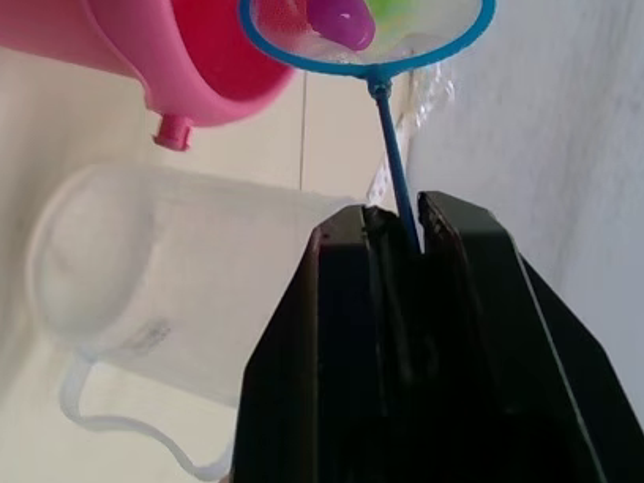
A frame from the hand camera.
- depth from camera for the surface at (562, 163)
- 80.0 cm.
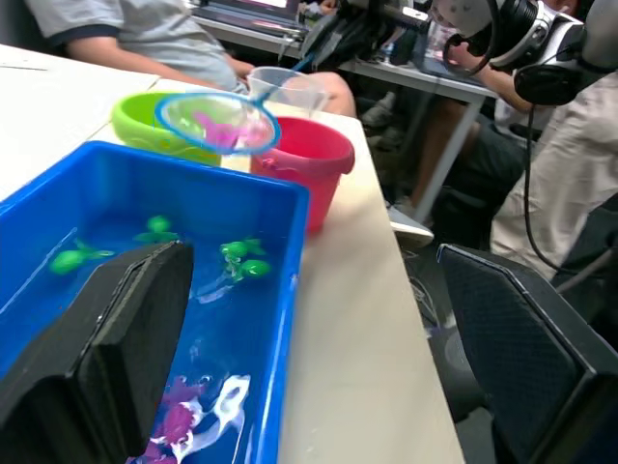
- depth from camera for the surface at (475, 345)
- 8.0 cm.
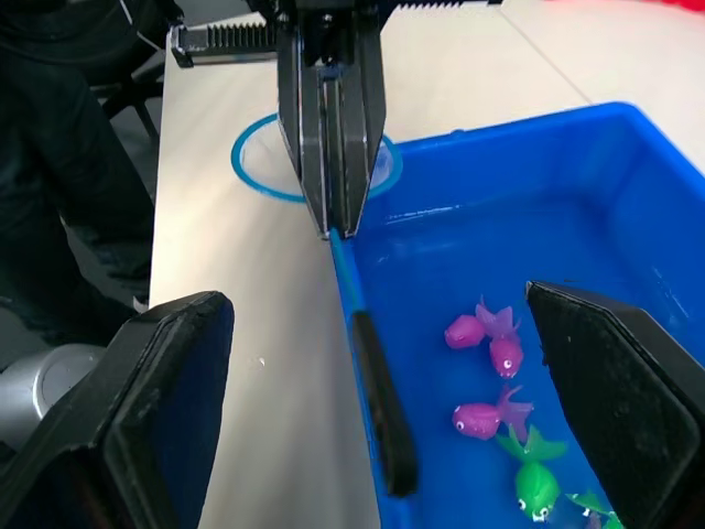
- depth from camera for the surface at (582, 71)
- 44.6 cm.
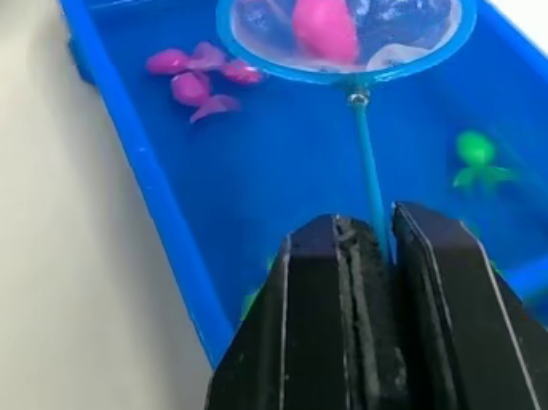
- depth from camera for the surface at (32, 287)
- 30.0 cm.
